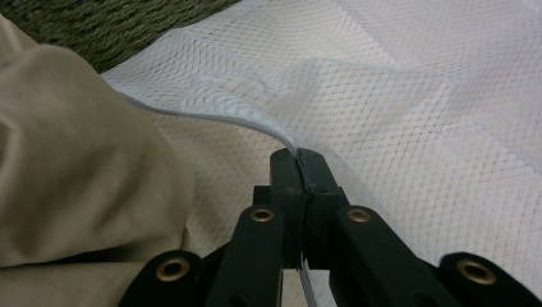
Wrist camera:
Q1. The spot at pixel 317,207 or the spot at pixel 413,202, which one's closer?
A1. The spot at pixel 317,207

Q2. How far is the spot at pixel 317,207 to the spot at pixel 120,56? Report lengths in mm.
A2. About 235 mm

Q3. For the log: distance between the spot at pixel 481,96 and the spot at pixel 413,202? Report lengths in mm.
A3. About 108 mm

Q4. Next, the distance between the spot at pixel 170,271 and the spot at pixel 419,236. Report lengths in mm.
A4. About 182 mm

Q5. camera to the spot at pixel 340,69 distance pls
Report lengths in mm.
A5. About 227 mm

Q6. Give me the range from the camera to the spot at pixel 481,96. Report lengths in mm.
A6. About 221 mm

Q7. Report the depth value at the spot at pixel 419,236. Report lengths in mm.
A7. About 188 mm

Q8. I want to know how far the spot at pixel 170,271 is from the camera. Report lengths in mm.
A8. About 57 mm

